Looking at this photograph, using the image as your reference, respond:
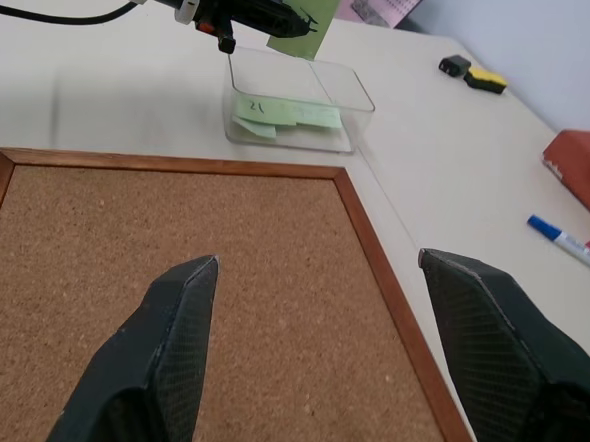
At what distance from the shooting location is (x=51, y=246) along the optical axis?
243mm

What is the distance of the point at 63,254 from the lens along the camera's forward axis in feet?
0.793

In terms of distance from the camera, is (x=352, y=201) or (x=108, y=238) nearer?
(x=108, y=238)

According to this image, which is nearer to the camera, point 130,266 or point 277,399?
point 277,399

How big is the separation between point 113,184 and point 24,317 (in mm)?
119

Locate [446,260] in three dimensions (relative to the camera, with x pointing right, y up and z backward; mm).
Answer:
(35, -9, -93)

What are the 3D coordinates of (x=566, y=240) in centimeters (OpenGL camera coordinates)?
(28.5, -2.1, -41.5)

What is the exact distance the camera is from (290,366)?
23.2cm

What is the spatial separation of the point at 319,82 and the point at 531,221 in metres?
0.288

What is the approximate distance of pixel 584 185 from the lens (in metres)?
0.490

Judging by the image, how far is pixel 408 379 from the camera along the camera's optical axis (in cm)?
24.9

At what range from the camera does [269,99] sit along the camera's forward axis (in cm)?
38.8

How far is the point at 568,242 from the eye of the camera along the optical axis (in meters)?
0.415

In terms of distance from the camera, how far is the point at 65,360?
0.654ft

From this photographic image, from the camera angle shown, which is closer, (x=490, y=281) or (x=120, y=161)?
(x=490, y=281)

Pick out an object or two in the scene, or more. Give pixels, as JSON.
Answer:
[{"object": "box", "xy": [354, 94]}]

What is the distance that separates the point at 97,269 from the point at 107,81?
0.251 m

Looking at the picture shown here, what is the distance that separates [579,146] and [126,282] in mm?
546
